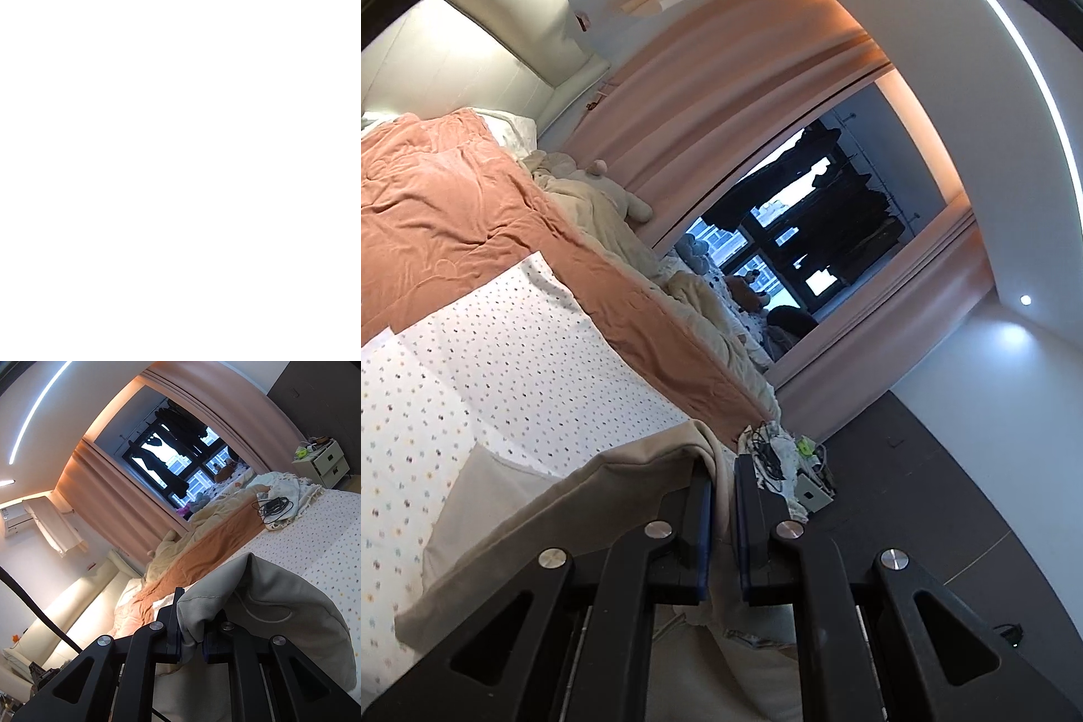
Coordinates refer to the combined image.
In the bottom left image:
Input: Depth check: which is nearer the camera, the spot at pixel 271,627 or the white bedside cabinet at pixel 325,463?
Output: the spot at pixel 271,627
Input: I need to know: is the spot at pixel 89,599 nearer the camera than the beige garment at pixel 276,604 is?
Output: no
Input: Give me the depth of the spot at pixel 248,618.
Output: approx. 10.1 centimeters
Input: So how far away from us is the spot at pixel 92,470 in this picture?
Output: approx. 191.3 centimeters
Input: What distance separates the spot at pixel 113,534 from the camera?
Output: approx. 212.7 centimeters
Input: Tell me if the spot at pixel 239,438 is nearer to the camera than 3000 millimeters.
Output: yes
